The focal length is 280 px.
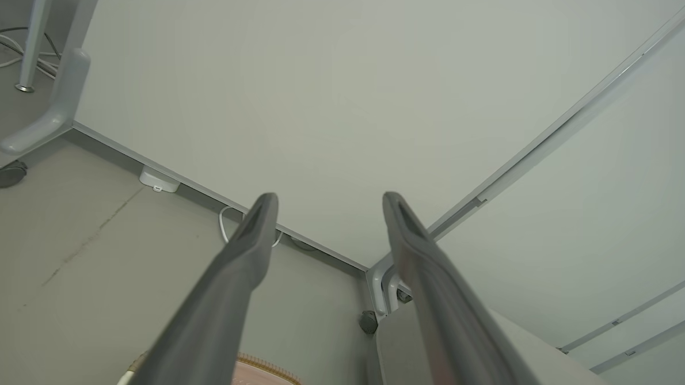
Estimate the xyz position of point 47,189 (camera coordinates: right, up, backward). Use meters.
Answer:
(-0.613, 0.005, -0.552)

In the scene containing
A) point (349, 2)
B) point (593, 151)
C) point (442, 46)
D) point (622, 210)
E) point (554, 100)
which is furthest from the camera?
point (622, 210)

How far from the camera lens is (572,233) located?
0.948 meters

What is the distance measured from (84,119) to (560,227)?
4.545 ft

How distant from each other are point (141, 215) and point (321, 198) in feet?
1.451

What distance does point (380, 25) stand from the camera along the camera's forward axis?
1.820 feet

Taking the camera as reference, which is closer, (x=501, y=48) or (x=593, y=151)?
(x=501, y=48)

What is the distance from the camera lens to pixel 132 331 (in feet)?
1.631

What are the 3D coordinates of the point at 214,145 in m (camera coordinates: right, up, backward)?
(-0.309, 0.114, -0.675)

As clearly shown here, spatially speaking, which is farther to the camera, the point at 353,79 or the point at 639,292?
the point at 639,292

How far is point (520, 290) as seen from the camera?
1.118 meters

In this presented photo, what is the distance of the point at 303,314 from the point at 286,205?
29.7cm

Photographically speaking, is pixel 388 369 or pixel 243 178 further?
pixel 243 178

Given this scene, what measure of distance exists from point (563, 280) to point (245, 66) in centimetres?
133.9

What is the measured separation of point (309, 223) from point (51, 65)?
87.5cm

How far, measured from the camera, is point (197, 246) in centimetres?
70.4

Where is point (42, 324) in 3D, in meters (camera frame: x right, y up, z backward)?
(-0.472, -0.210, -0.418)

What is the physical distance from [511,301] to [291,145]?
1100 mm

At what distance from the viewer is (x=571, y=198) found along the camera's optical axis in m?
0.855

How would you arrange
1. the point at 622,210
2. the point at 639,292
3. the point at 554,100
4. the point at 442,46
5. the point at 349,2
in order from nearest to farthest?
1. the point at 349,2
2. the point at 442,46
3. the point at 554,100
4. the point at 622,210
5. the point at 639,292

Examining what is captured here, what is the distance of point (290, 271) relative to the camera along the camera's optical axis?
0.845 m

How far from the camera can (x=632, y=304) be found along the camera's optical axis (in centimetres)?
124.6

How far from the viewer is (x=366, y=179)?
768mm
